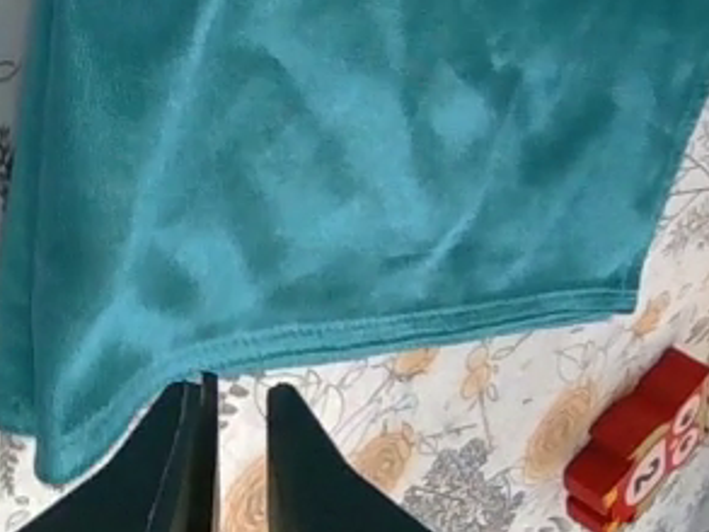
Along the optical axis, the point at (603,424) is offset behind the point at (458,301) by 4.8 inches.
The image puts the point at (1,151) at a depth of 6.5 inches.
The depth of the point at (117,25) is 6.3 inches.
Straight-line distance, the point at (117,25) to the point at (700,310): 12.7 inches.
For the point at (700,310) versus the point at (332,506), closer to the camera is the point at (332,506).
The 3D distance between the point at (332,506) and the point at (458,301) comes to 7.4 inches.
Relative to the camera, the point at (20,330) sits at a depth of 6.9 inches.
